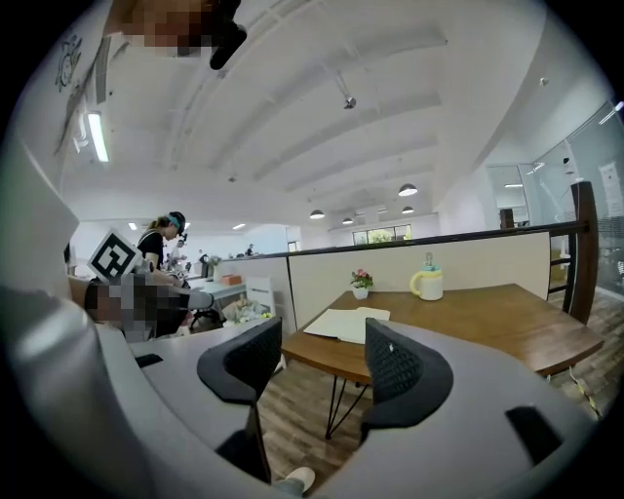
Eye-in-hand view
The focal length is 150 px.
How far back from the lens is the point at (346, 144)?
about 3.26 m

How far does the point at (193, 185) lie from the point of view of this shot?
about 3.24 m

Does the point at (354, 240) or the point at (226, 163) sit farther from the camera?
the point at (354, 240)

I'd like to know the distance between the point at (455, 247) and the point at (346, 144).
about 3.74 m

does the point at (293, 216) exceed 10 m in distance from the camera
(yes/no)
no

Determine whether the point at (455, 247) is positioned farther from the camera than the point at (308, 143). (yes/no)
no

